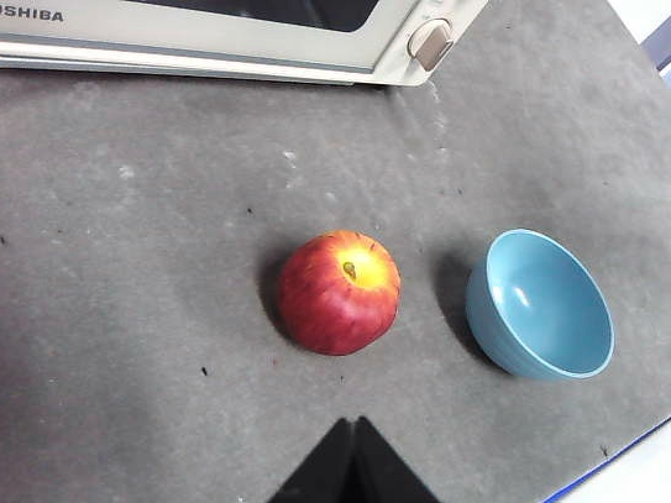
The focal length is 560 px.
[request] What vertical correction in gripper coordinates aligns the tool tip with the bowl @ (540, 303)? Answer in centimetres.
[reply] Down: 9.9 centimetres.
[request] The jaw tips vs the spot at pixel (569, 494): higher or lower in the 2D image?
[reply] Higher.
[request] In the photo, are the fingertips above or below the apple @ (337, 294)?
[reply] Below.
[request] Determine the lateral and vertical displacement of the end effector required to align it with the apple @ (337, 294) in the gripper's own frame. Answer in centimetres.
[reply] Left: 1.0 centimetres / down: 3.9 centimetres.
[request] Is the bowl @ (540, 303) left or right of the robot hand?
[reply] Right.
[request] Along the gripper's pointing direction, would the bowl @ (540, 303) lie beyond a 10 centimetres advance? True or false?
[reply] True.
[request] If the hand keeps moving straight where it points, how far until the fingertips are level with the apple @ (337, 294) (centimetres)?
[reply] ~19.2 centimetres.
